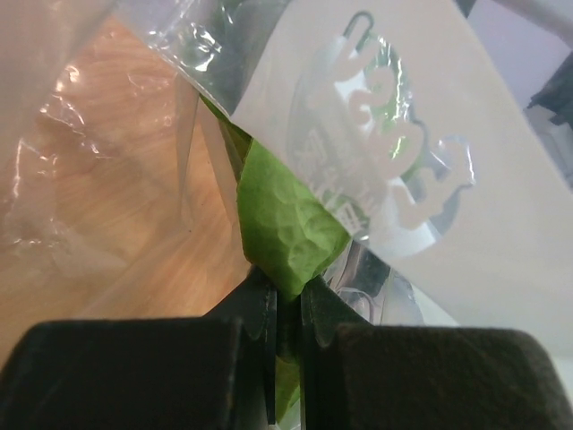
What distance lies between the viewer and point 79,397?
0.030 meters

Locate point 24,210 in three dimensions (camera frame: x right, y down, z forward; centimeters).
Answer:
(-20.7, -0.6, 26.7)

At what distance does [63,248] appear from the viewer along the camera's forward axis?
0.885 ft

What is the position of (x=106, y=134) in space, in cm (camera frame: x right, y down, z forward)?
(-20.7, -9.3, 38.8)

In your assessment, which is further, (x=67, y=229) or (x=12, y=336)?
(x=67, y=229)

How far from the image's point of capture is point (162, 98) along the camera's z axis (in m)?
0.527

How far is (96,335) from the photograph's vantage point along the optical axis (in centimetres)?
3.3

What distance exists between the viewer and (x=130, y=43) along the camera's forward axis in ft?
1.851

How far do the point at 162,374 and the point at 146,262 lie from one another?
31.5cm

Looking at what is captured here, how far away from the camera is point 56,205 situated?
0.949ft

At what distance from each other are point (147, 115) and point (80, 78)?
8.5cm

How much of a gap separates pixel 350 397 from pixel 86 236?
31.7 centimetres

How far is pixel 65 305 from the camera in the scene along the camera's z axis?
246mm

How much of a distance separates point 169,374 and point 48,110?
0.413m

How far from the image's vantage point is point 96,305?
26.1 centimetres

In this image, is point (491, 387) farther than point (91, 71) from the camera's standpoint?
No

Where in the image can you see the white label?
(448, 224)

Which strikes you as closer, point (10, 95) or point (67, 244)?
point (67, 244)
